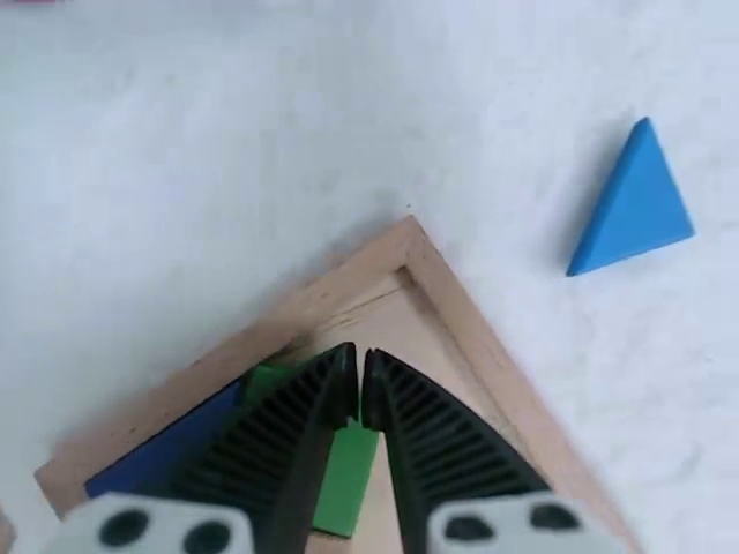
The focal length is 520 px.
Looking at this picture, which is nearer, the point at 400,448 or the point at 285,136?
the point at 400,448

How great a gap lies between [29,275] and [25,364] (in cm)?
2.3

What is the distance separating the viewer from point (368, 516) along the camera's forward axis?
0.461ft

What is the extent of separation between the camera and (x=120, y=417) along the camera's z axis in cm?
13.5

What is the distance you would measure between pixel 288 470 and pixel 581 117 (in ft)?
0.399

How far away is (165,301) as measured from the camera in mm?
140

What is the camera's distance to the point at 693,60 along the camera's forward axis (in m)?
0.149

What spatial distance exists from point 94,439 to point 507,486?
0.353ft

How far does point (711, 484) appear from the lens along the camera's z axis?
0.480 ft

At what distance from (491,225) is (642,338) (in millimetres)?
53

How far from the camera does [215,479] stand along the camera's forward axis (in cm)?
8.3

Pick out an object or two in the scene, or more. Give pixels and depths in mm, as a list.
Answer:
- small blue triangle (632, 209): 136 mm
- wooden tray (467, 328): 139 mm
- table (173, 140): 141 mm

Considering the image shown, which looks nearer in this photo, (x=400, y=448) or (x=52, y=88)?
(x=400, y=448)

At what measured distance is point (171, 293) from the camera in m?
0.140

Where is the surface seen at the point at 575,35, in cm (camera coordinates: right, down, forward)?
(5.4, -6.8, 14.8)

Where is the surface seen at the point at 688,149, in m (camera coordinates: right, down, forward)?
(0.087, -0.036, 0.148)

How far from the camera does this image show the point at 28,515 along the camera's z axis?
0.137 m
